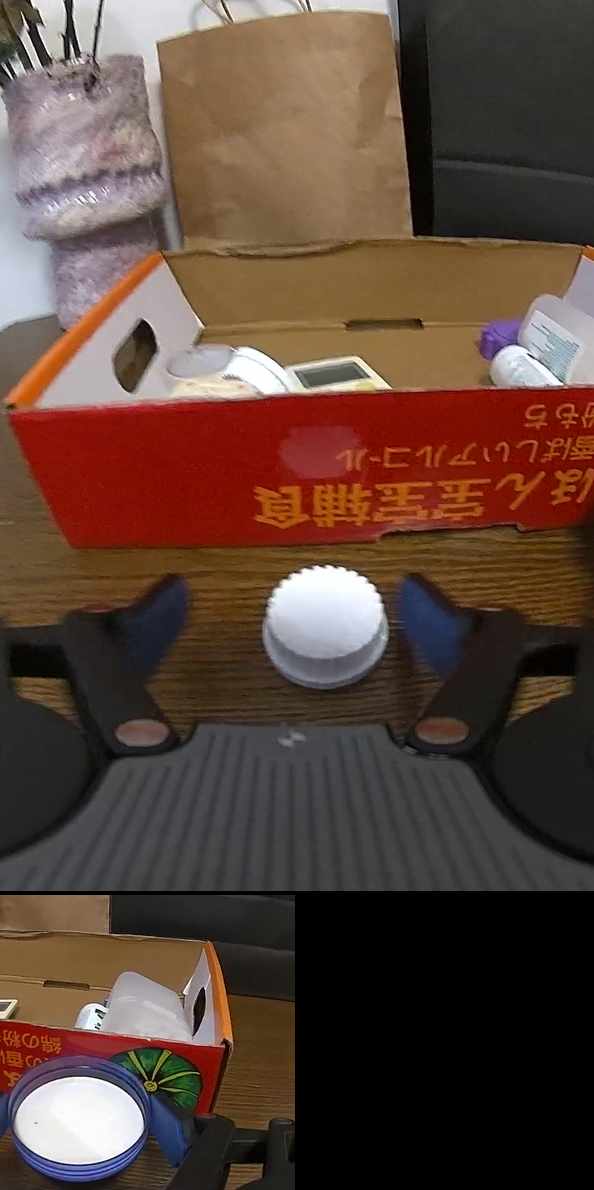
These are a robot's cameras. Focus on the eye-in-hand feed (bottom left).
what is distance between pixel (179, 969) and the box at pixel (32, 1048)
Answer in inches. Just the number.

9.4

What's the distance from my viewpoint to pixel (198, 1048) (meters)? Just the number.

0.174

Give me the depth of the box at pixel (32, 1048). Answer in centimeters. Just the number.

18.6

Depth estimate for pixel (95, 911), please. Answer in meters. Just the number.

0.438

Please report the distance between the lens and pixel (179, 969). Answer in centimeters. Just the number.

38.4

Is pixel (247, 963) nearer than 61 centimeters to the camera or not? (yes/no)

yes

